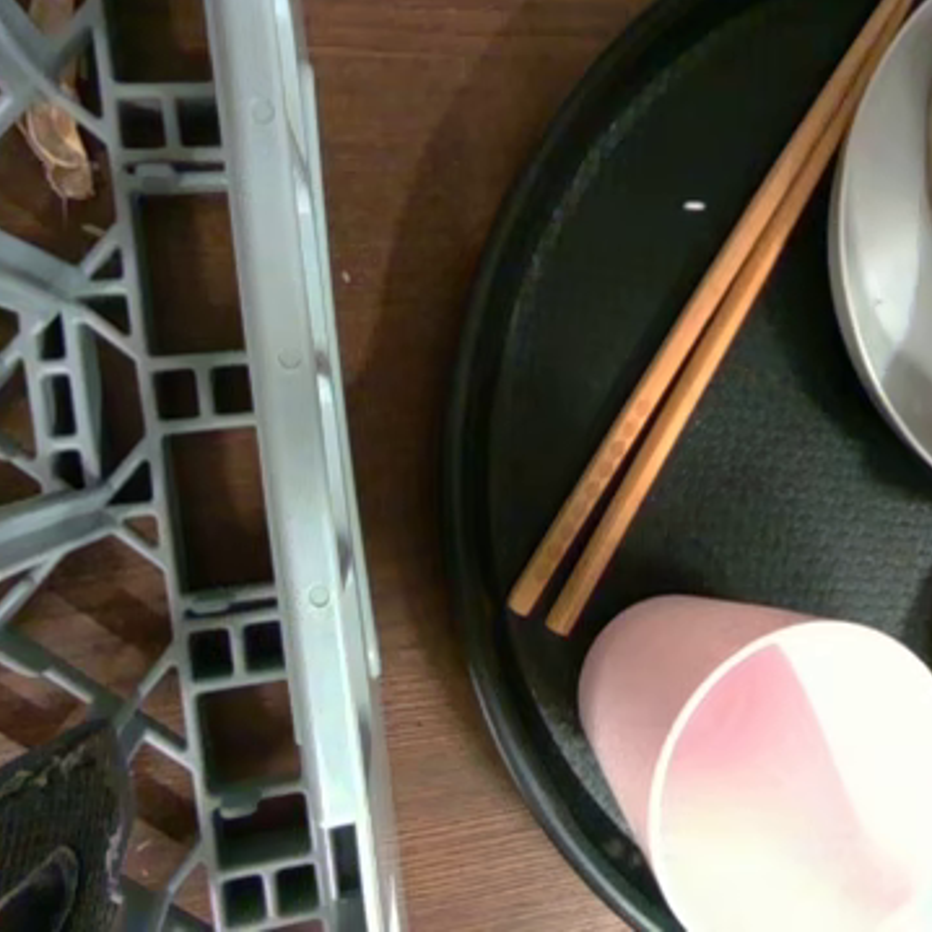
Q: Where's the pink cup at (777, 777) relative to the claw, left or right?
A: right
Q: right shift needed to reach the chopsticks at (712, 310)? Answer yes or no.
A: yes
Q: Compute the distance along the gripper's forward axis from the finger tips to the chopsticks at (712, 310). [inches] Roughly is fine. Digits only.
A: 7
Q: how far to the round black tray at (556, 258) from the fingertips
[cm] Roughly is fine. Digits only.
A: 18
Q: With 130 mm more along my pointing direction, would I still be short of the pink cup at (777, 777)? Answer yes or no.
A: no
